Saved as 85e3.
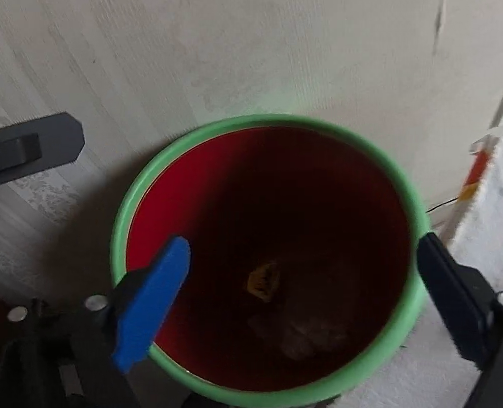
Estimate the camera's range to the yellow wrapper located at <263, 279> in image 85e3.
40 cm.
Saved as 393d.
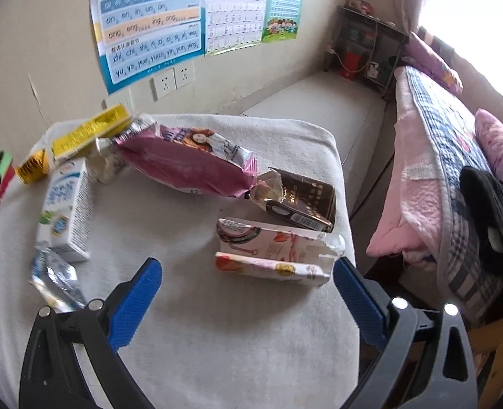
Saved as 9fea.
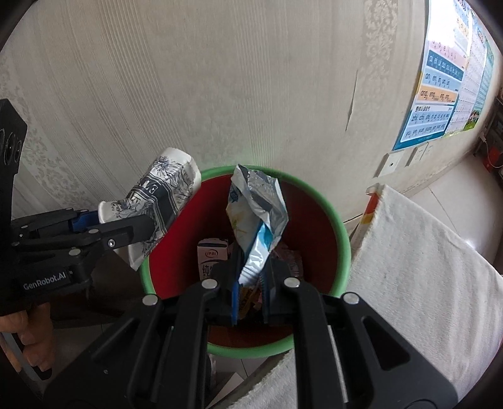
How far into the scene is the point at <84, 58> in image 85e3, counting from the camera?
21 cm.
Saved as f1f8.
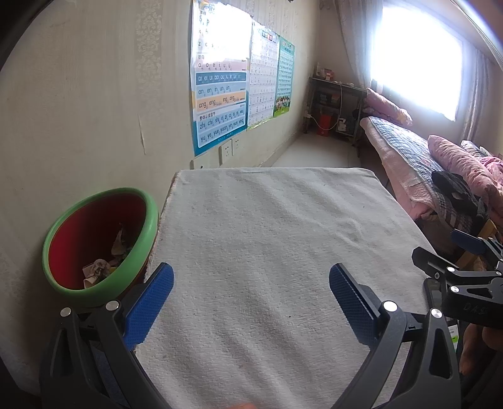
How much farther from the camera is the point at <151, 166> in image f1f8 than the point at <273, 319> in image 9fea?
40 cm.
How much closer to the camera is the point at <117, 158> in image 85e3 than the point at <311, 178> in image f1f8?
13 cm.
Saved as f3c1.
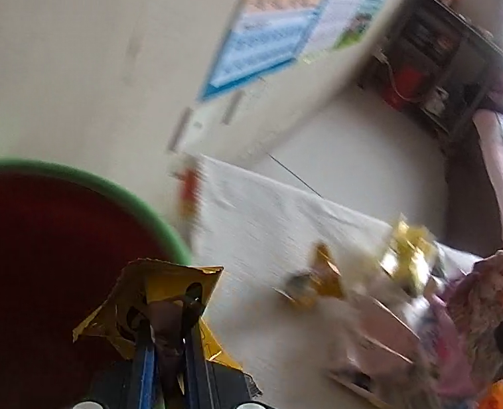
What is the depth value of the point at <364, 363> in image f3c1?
30 cm.
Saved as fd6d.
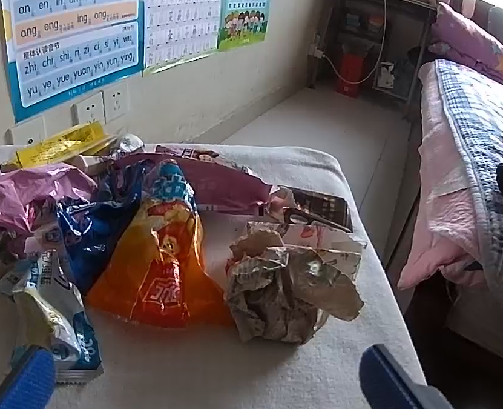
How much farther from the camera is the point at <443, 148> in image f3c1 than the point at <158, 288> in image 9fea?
206 cm.
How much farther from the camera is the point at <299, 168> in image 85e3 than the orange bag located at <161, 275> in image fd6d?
6 cm.
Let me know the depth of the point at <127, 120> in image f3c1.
46 cm.
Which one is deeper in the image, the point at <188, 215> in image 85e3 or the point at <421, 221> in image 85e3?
The point at <188, 215> in image 85e3.
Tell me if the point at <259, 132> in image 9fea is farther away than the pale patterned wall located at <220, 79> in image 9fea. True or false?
True.
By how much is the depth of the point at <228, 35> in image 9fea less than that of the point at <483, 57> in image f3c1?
196 cm.
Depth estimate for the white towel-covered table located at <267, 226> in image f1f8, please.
31 cm.
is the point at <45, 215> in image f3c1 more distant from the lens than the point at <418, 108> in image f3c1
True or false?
False.
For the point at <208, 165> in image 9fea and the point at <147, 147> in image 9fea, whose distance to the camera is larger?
The point at <208, 165> in image 9fea.
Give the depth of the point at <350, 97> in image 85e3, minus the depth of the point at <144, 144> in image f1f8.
-12 cm.
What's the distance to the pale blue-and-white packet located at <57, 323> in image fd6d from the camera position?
20 cm.
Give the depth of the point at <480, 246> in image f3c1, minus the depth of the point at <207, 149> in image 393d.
99 cm.
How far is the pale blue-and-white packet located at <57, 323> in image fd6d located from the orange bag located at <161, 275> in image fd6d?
8 cm.
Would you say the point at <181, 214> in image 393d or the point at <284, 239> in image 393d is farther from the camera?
The point at <181, 214> in image 393d.
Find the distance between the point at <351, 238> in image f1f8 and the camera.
29 cm.
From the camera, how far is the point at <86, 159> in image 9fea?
19 cm.
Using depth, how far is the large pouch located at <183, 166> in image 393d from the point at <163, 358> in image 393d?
17 cm.
